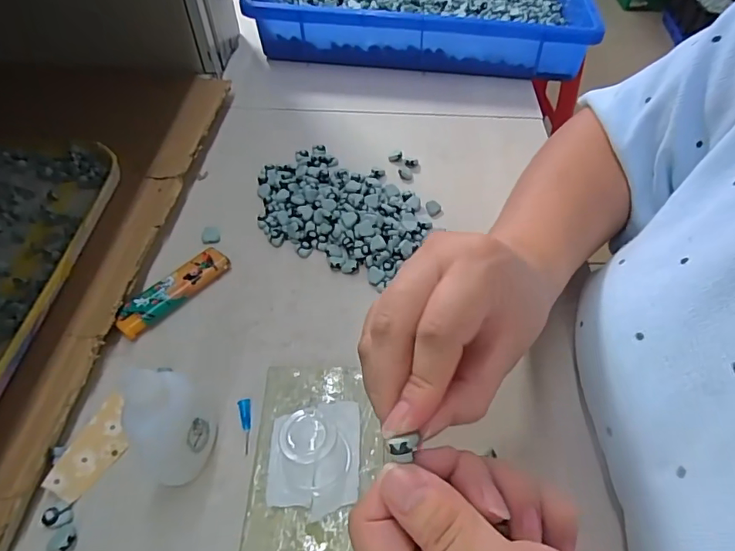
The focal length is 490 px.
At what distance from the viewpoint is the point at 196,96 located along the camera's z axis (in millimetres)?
482

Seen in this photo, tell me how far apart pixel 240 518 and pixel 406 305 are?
0.494ft

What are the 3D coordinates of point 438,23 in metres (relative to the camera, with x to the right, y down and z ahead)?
(0.072, -0.251, 0.472)

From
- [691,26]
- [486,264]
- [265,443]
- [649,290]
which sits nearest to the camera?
[486,264]

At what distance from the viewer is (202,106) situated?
46.4 centimetres

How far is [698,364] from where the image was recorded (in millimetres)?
205

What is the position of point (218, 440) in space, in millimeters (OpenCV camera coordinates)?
(-81, 91, 284)

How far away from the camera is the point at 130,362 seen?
31.4 cm

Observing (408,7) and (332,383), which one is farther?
(408,7)

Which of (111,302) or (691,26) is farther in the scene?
(691,26)

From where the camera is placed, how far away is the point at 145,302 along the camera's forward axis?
330mm

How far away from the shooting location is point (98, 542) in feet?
0.839

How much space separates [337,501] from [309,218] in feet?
0.661

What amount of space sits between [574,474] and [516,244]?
0.129 m

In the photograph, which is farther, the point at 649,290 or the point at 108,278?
the point at 108,278

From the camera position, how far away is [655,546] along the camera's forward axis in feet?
0.657

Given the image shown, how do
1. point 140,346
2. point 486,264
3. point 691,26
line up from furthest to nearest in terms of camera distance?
point 691,26 → point 140,346 → point 486,264

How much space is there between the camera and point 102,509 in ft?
0.868

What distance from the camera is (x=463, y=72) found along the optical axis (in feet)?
1.726

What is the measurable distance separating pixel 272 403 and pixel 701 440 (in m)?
0.219

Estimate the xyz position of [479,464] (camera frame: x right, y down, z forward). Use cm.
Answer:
(4.3, 7.0, 18.1)

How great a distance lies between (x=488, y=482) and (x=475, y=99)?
42.6 cm

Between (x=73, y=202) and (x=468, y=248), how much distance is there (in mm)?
316
